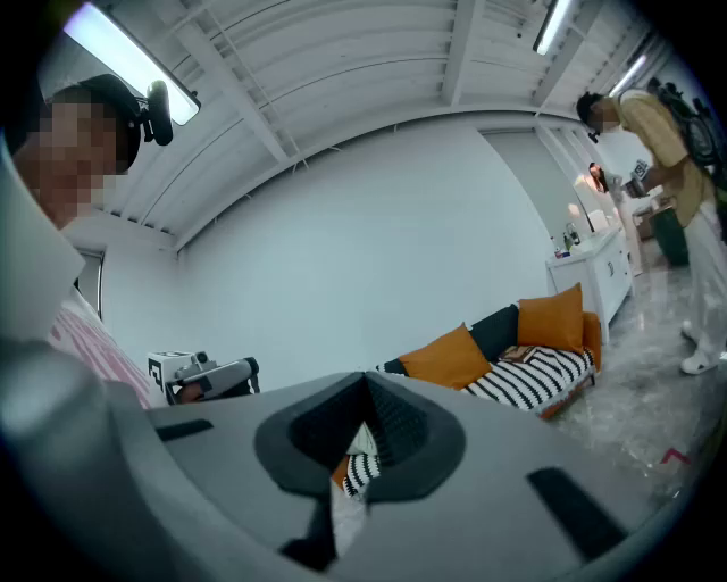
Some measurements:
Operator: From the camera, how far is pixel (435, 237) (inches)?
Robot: about 49.0 in
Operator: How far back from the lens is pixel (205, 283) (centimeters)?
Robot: about 152.3 cm
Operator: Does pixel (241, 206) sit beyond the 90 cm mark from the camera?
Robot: yep
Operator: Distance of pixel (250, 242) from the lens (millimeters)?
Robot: about 1473 mm
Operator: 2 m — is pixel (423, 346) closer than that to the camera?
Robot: yep
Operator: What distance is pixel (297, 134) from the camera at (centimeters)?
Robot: about 120.8 cm
